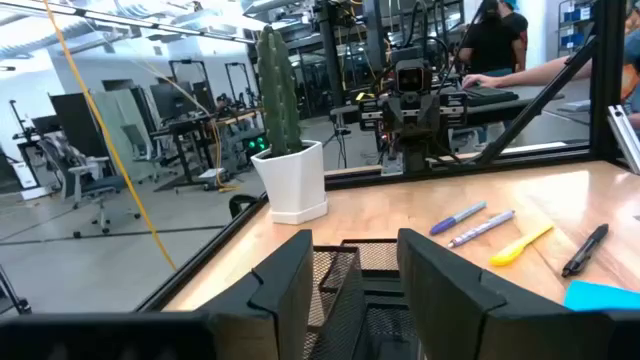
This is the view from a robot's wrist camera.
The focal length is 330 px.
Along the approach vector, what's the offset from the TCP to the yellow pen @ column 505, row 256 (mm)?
251 millimeters
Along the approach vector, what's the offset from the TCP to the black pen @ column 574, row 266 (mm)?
209 millimeters
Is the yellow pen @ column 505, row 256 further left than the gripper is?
nope
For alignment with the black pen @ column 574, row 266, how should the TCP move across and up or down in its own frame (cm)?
right by 27.0 centimeters and down by 15.4 centimeters
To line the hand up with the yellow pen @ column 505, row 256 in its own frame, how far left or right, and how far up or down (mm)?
right by 217 millimeters and down by 167 millimeters
